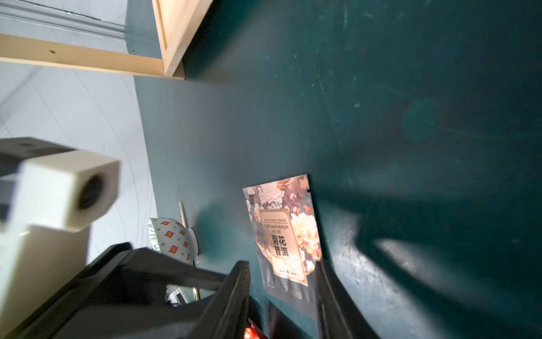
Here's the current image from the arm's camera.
Distance to the spot at (206, 243) exceeds distance to the spot at (274, 303) by how much?
111 mm
Guess how far the spot at (289, 47) is from the lens.
119 mm
Compute the depth of the spot at (181, 168) in camera coordinates.
330 mm
